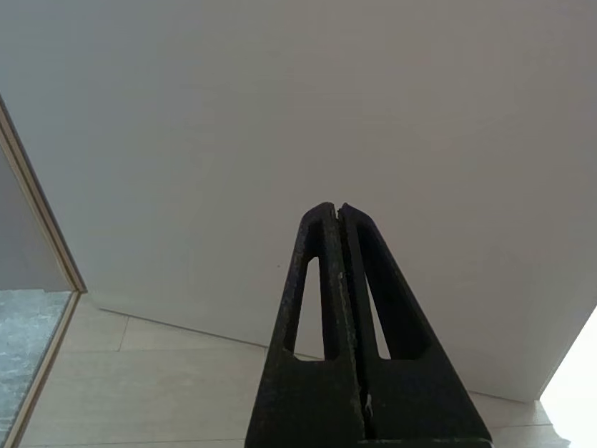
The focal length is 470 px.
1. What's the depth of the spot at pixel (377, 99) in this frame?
Along the camera's viewing axis, the spot at pixel (377, 99) is 57.2 centimetres out.
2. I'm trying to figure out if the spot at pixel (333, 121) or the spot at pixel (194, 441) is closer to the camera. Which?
Comparing the spot at pixel (333, 121) and the spot at pixel (194, 441), the smaller distance from the camera belongs to the spot at pixel (333, 121).
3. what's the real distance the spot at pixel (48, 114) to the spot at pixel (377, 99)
Measured point to point, the spot at pixel (48, 114) and the spot at pixel (377, 99) are 50.6 centimetres apart.
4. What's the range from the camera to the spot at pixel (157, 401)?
In camera coordinates, the spot at pixel (157, 401) has a depth of 85.8 centimetres.
